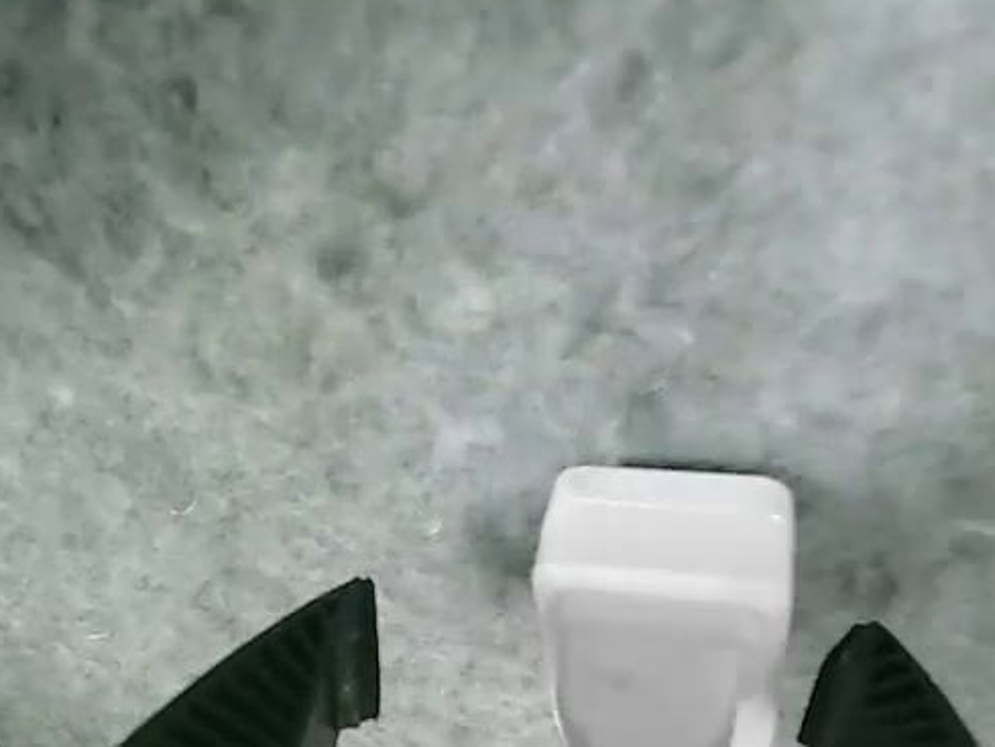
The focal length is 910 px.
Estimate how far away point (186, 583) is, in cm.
15.9
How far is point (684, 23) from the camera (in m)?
0.084
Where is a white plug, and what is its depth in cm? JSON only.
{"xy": [668, 591], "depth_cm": 10.4}
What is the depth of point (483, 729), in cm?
16.6
